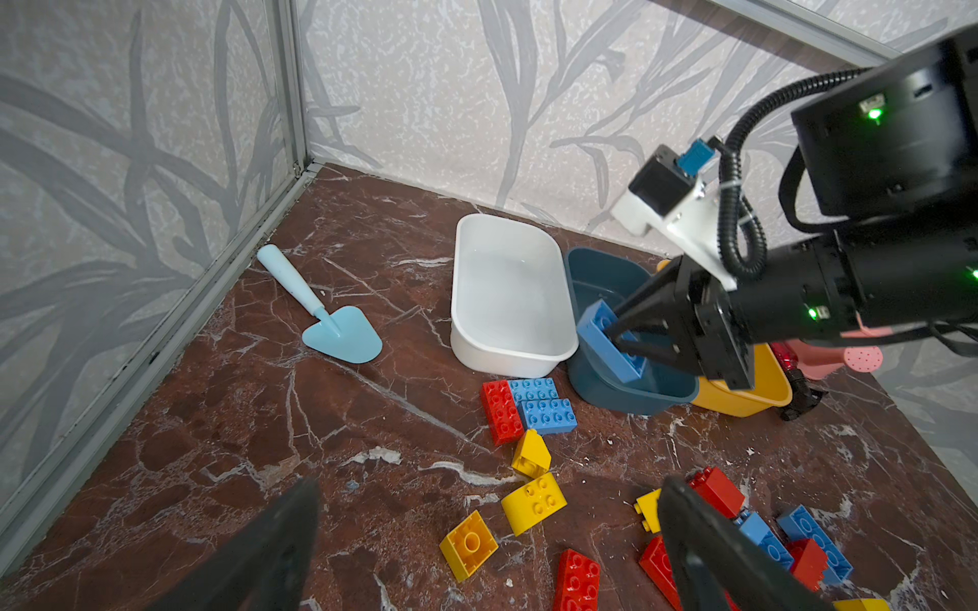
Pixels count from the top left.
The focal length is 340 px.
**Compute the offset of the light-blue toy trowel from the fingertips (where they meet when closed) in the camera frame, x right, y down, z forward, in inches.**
(-6.6, -0.6, 12.3)

